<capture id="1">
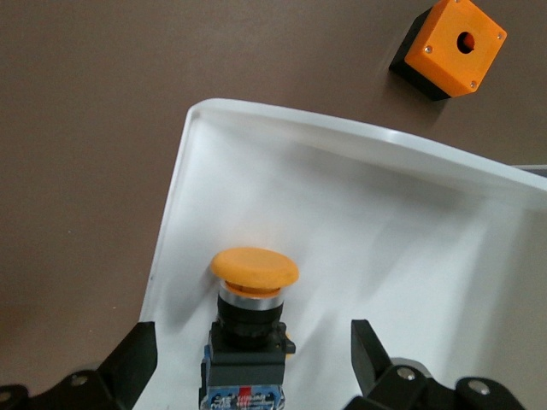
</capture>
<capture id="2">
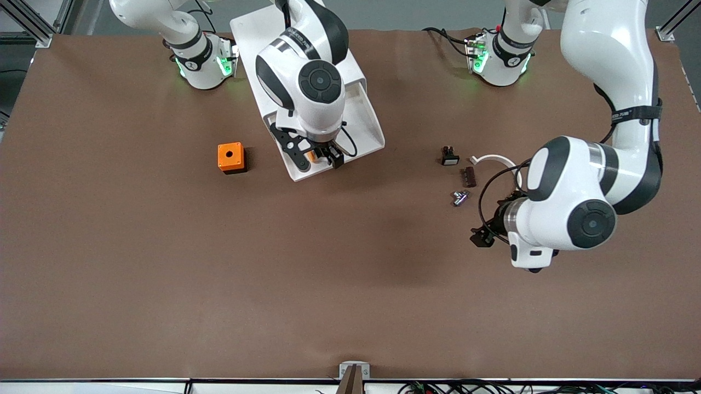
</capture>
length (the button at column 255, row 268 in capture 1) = 1.5 in.
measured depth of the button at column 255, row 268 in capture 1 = 5.6 in.
